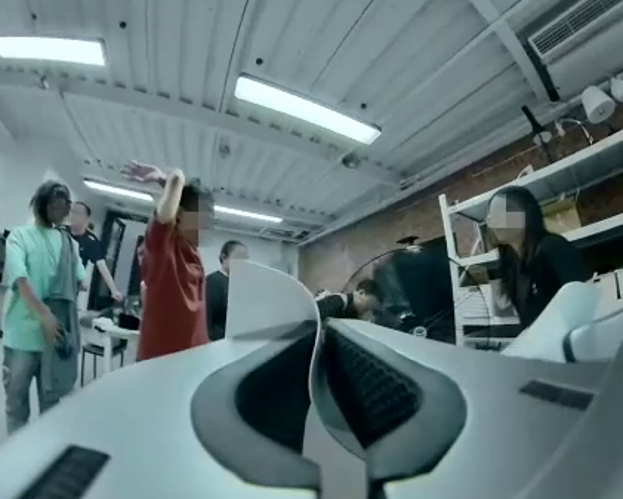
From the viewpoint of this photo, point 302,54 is 4.3 feet away.
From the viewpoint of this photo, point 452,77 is 4.5 feet away.
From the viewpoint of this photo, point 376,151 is 8.3 feet away.
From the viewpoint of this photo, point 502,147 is 5.8 feet away.
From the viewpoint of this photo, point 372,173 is 9.0 feet away.
